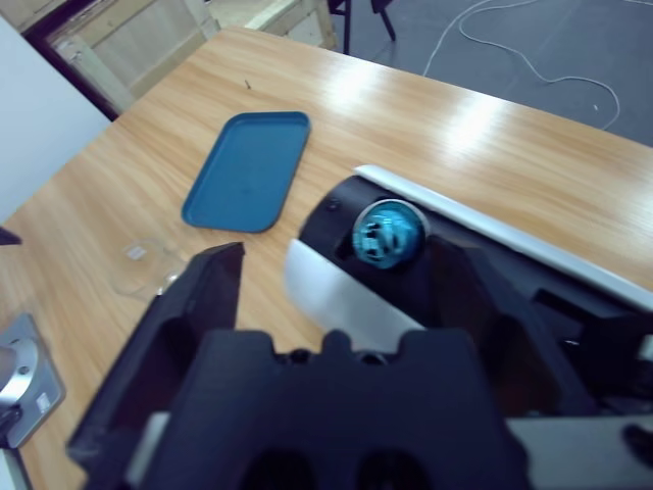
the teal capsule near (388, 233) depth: 4.7in.
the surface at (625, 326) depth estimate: 3.7in.
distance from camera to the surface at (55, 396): 15.4in.
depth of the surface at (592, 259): 12.5in.
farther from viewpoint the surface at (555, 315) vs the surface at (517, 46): The surface at (517, 46).
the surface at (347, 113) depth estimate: 19.9in.
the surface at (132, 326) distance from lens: 16.5in.
